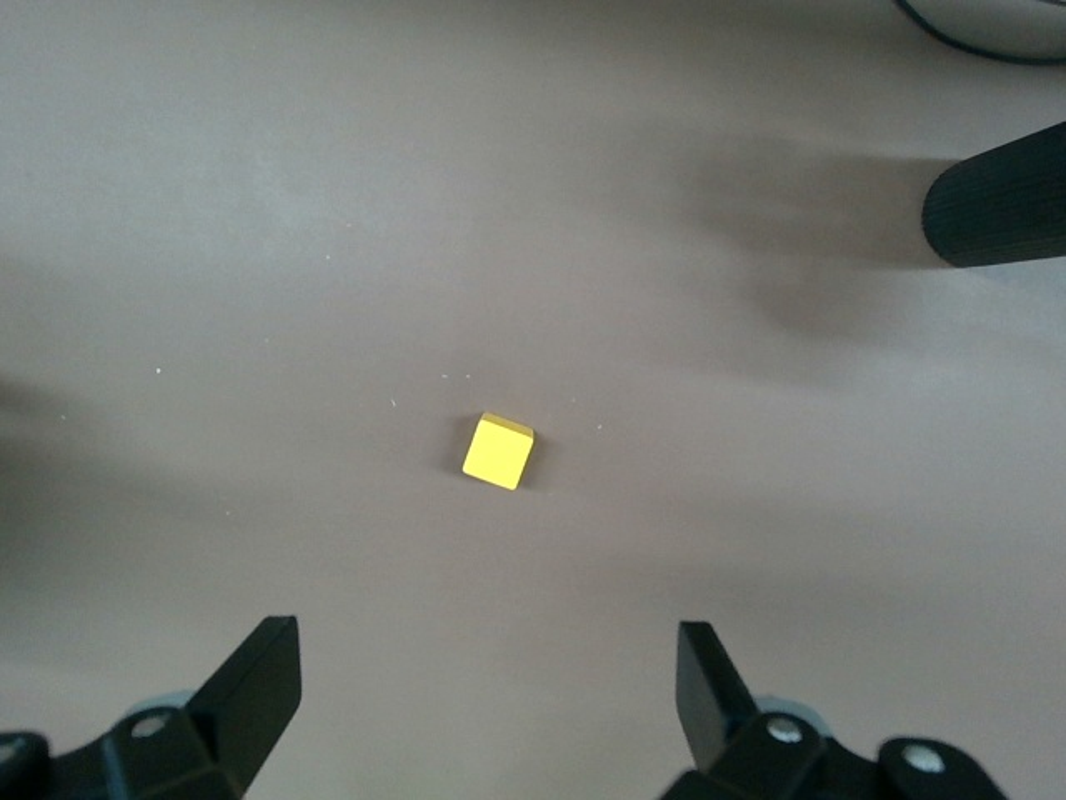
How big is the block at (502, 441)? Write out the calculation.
True size: about 5.6 cm
Opposite edges: (488, 481), (510, 420)
Size in the image = sqrt((510 - 488)^2 + (481 - 420)^2) = 65 px
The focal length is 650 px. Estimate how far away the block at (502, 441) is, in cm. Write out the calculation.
Distance from the camera = focal length * true size / size in the image = 650 * 5.6 / 65 = 56.0 cm
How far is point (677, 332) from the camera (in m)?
0.593
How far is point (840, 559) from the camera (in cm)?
62.3
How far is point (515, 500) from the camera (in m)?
0.614
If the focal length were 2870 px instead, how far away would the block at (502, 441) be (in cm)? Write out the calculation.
Distance from the camera = focal length * true size / size in the image = 2870 * 5.6 / 65 = 247.3 cm
